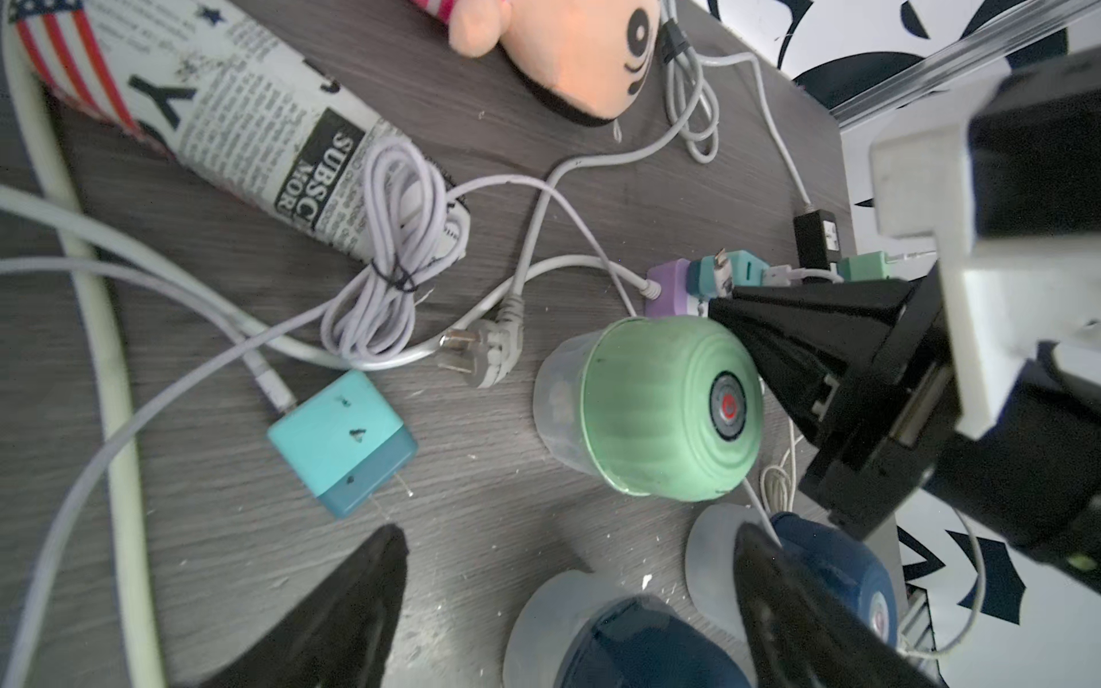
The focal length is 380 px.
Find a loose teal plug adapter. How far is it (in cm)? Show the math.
Location: (343, 440)
Edge pixels: (309, 399), (380, 485)
Size in the image = √((380 − 309)² + (485 − 399)²) = 112 px
Actual size ≈ 4.4 cm
Distance from the camera = focal length × actual size / size in the image = 380 × 4.4 / 112 = 14.9 cm
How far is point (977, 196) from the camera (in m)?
0.09
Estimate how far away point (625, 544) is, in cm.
27.2
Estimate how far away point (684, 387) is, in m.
0.16
